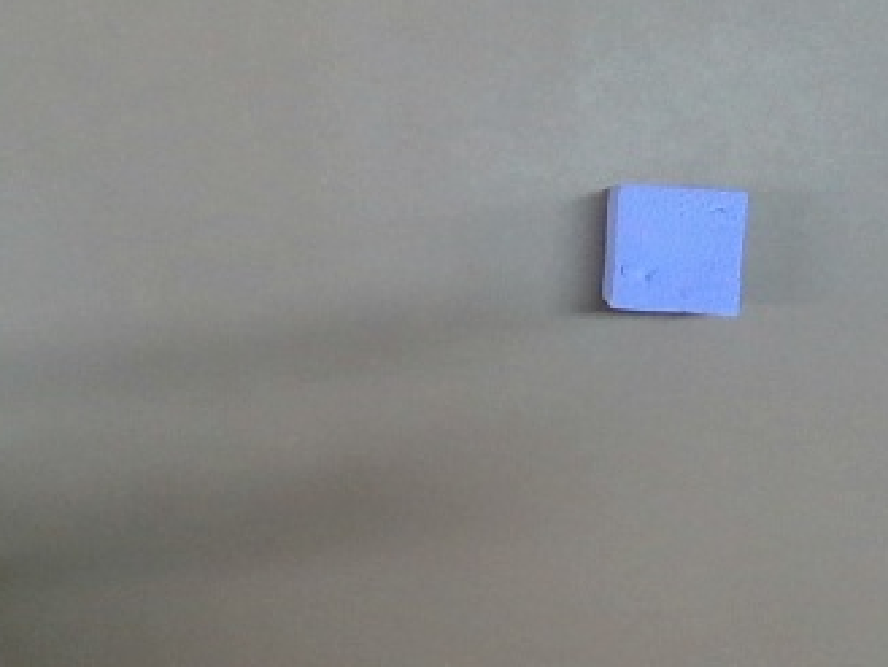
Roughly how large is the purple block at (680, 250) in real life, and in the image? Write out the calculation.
True size ≈ 6.1 cm
Edge pixels: (608, 246), (740, 254)
Size in pixels = sqrt((740 - 608)^2 + (254 - 246)^2) = 132 px
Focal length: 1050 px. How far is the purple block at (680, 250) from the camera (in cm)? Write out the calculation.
Distance from the camera = focal length * true size / size in pixels = 1050 * 6.1 / 132 = 48.5 cm
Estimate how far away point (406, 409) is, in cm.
56.3
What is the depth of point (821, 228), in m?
0.543
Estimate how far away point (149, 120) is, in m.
0.554
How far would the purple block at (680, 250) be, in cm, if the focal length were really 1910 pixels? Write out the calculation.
Distance from the camera = focal length * true size / size in pixels = 1910 * 6.1 / 132 = 88.3 cm
